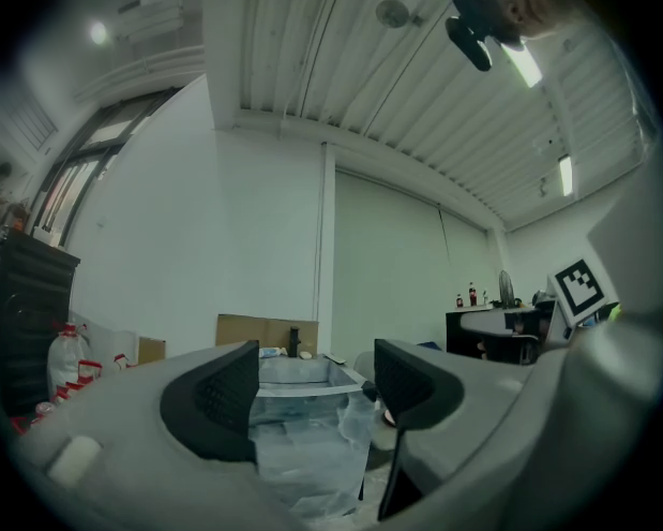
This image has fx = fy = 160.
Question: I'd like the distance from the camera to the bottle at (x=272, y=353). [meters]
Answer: 0.76

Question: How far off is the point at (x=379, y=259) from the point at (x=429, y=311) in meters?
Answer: 0.85

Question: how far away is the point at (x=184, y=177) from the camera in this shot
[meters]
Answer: 0.94

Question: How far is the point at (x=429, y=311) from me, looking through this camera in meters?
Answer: 1.62

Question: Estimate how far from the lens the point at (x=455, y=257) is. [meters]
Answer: 2.05

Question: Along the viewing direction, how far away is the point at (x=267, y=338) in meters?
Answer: 0.87

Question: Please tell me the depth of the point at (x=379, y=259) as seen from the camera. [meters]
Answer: 1.55

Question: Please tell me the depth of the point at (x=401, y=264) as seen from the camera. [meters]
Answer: 1.63

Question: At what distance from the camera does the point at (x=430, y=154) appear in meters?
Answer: 1.70

